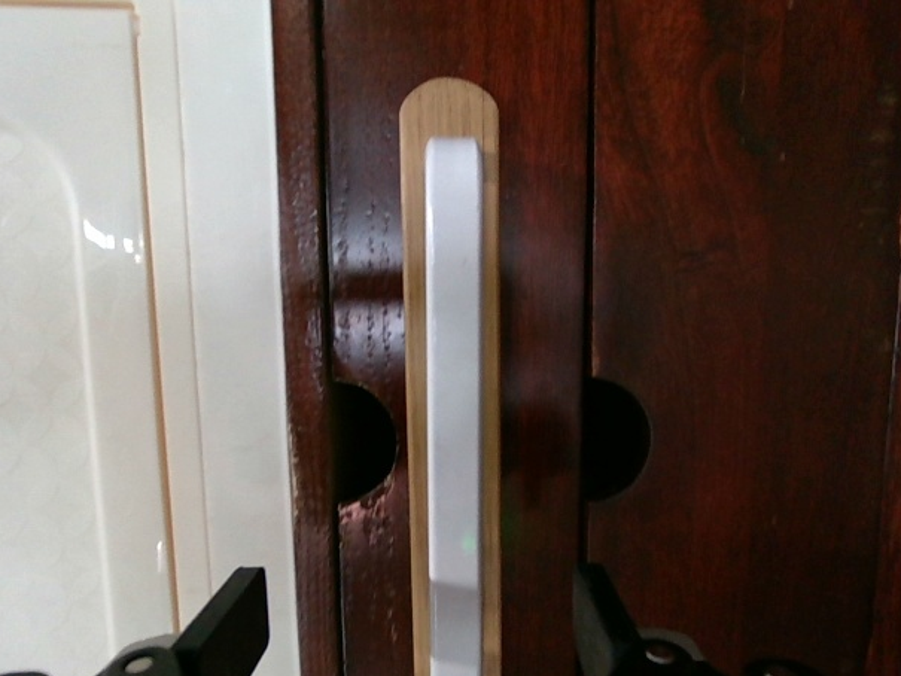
in my own camera frame should I move up or down so I'm pointing straight at the pale wood strip near column 413, row 448
Answer in a sentence.
In this camera frame, the fingers aim at the pale wood strip near column 413, row 448 once they move up.

does the white bar handle near column 456, row 417 fall within 80 mm of gripper tips
Return a boolean.
True

What distance separates the pale wood strip near column 413, row 448 from the camera? No need to be exact. Answer in a sentence.
Measured from the camera, the pale wood strip near column 413, row 448 is 183 mm away.

